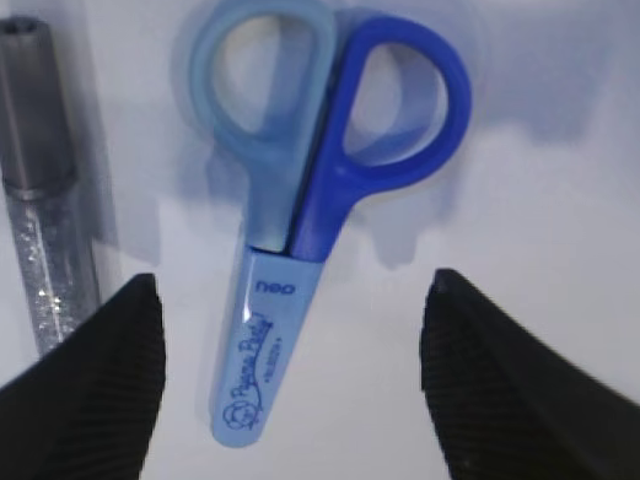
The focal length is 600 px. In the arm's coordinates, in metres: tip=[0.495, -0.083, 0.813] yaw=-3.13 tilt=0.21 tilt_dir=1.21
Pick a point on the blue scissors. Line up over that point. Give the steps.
Blue scissors: pixel (305, 224)
Spot straight below the gripper: (291, 255)
Offset right in the picture ≈ 0.003 m
Offset up in the picture ≈ 0.007 m
Picture right, in the arm's axes = (cos(yaw), sin(yaw)) = (cos(-3.13), sin(-3.13)) = (-1.000, -0.012)
Picture up, in the arm's axes = (-sin(yaw), cos(yaw)) = (0.012, -1.000)
Move = offset right * picture right + offset up * picture up = 0.003 * (-1.000, -0.012) + 0.007 * (0.012, -1.000) = (-0.003, -0.007) m
Goal = tip + move = (0.495, -0.083) + (-0.003, -0.007) = (0.492, -0.090) m
Length of the move = sqrt((-0.003)^2 + (-0.007)^2) = 0.008 m
Lined up before the move (within 0.02 m)? 0.008 < 0.02, so yes
